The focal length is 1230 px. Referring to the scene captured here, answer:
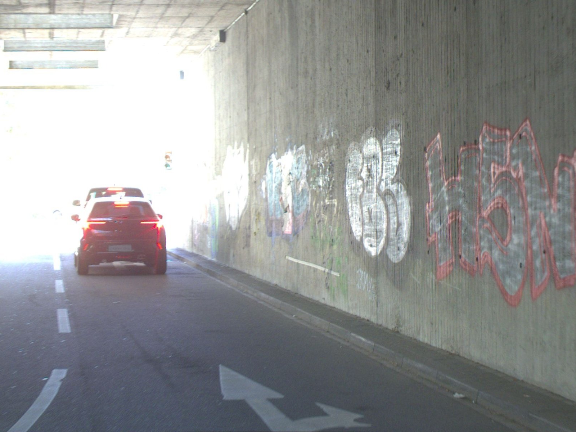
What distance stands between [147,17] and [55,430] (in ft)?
49.3

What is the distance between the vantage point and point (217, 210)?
94.8ft

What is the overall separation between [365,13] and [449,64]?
130 inches

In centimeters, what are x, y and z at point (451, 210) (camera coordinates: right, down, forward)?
(153, -6, 1155)

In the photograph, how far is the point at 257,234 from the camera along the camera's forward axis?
75.1 ft

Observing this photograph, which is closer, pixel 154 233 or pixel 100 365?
pixel 100 365

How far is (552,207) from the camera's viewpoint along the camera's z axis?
30.2 feet

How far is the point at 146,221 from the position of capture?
79.2 feet

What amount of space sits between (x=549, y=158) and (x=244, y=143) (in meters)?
15.5

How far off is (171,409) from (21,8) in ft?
44.2

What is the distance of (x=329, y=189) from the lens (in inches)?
664

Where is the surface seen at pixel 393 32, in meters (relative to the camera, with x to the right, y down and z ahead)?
(1.15, -1.99, 13.45)

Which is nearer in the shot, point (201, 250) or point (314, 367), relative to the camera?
point (314, 367)

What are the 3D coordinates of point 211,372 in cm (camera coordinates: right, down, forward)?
(-71, 143, 1140)

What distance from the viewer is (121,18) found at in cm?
2274

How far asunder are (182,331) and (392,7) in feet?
15.0

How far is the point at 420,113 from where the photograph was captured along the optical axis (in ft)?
41.0

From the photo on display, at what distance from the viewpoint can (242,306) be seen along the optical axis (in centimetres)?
1823

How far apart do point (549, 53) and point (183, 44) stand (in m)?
18.4

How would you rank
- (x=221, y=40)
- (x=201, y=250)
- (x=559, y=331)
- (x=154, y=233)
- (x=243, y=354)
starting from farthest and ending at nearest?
1. (x=201, y=250)
2. (x=221, y=40)
3. (x=154, y=233)
4. (x=243, y=354)
5. (x=559, y=331)

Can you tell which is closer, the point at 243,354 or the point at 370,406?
the point at 370,406

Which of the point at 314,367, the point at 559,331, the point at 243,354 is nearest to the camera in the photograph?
the point at 559,331

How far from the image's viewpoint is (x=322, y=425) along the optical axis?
8764 millimetres
